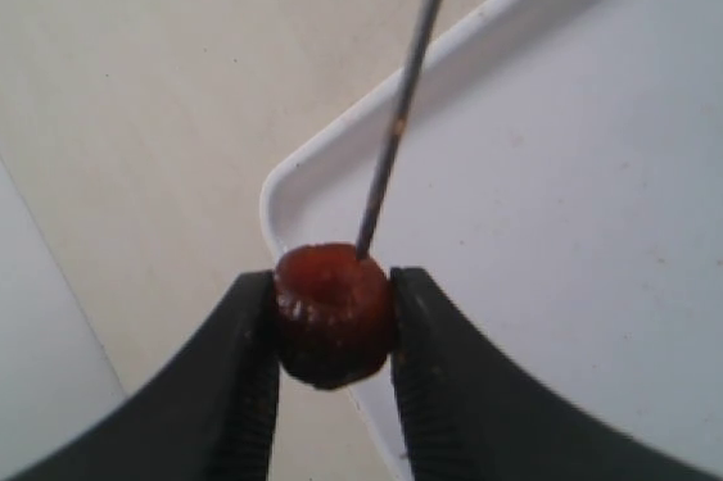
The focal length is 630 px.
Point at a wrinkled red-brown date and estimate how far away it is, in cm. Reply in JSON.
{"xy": [334, 298], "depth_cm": 10.6}
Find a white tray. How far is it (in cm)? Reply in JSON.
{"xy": [563, 195], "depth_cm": 20.5}
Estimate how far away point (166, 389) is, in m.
0.078
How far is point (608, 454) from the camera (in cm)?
6.1
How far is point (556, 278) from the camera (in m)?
0.213
